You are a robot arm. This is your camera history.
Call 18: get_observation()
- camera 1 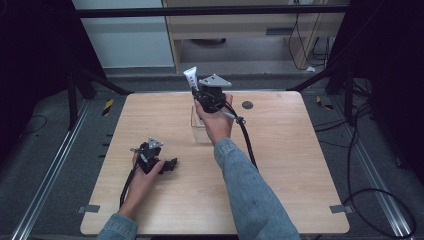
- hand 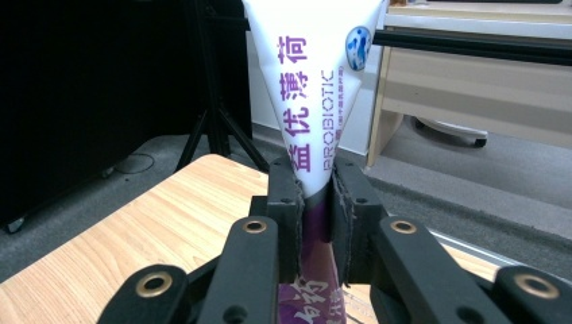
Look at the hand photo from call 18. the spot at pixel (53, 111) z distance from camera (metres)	1.145
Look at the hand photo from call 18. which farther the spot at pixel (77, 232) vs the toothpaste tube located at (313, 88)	spot at pixel (77, 232)
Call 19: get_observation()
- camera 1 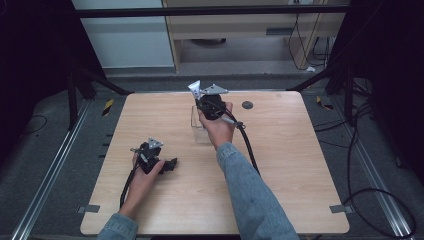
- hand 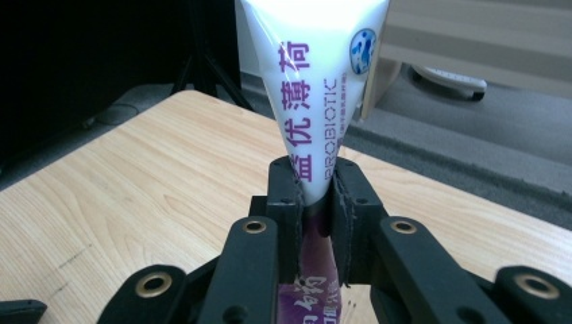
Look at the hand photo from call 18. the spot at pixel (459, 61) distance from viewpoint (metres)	1.059
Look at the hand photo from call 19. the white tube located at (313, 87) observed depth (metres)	0.075
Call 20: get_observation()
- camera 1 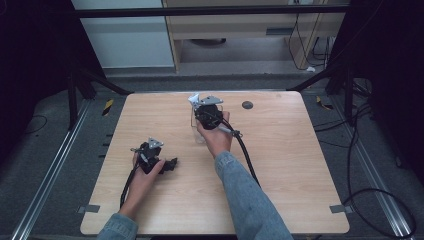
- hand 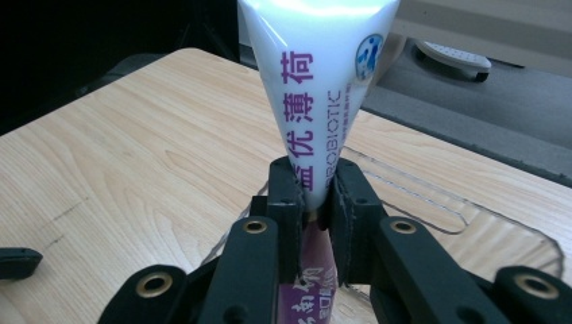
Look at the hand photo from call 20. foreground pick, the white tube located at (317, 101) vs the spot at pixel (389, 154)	white tube located at (317, 101)
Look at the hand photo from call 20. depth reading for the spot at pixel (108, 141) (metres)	0.310
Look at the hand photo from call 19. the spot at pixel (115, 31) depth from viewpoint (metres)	1.281
